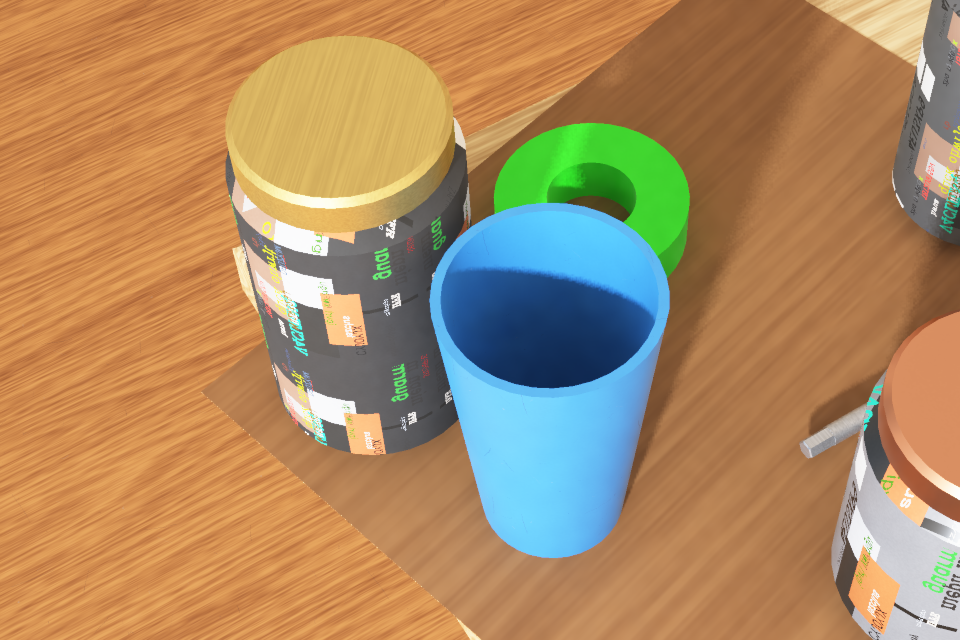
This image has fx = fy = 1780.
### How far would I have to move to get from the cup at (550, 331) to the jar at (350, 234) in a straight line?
~8.4 centimeters.

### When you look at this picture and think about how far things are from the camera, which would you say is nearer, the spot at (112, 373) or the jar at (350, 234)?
The jar at (350, 234).

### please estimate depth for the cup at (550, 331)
~55.5 centimeters.

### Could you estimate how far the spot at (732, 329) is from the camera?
~62.3 centimeters.

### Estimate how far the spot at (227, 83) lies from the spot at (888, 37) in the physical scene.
~121.5 centimeters.

